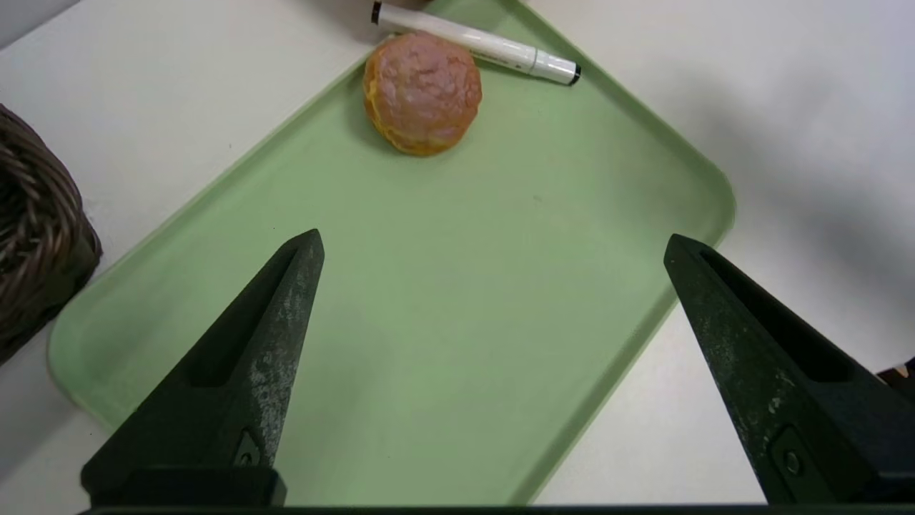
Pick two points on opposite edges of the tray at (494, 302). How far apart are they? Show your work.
True size: about 27.0 cm
Edge pixels: (245, 156), (576, 437)
Apparent size = sqrt((576 - 245)^2 + (437 - 156)^2) = 434 px
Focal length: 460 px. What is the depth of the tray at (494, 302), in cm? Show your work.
Depth = focal length * true size / apparent size = 460 * 27.0 / 434 = 28.6 cm
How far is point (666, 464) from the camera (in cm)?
28.8
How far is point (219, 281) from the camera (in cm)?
27.7
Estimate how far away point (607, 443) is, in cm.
28.7
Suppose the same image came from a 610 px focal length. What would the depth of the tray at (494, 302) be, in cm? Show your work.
Depth = focal length * true size / apparent size = 610 * 27.0 / 434 = 37.9 cm
